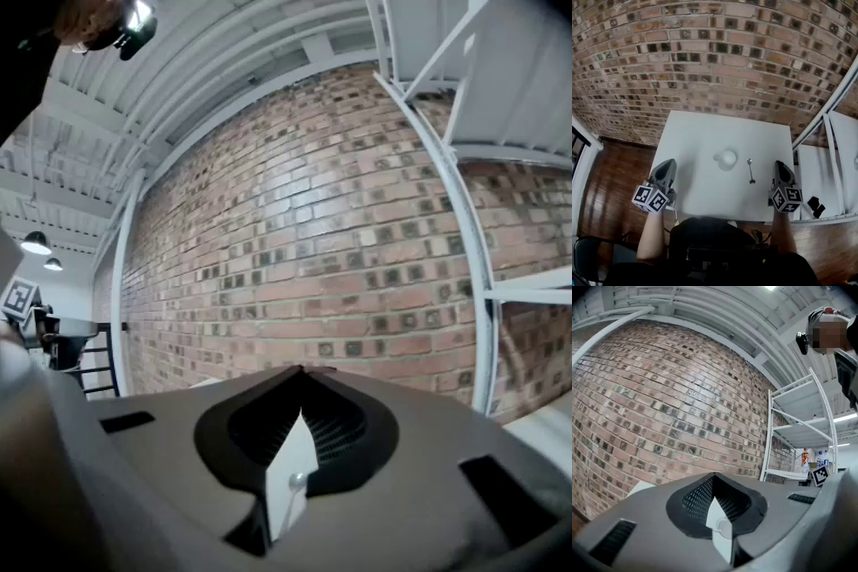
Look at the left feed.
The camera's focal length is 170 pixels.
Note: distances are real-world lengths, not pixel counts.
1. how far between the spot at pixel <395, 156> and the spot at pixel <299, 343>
They're about 683 mm apart.
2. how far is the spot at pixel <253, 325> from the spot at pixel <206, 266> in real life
Close to 375 mm.
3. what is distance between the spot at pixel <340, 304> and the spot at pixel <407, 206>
~350 mm
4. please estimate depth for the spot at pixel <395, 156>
About 399 mm from the camera.
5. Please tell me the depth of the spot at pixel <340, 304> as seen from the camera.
Roughly 455 mm.
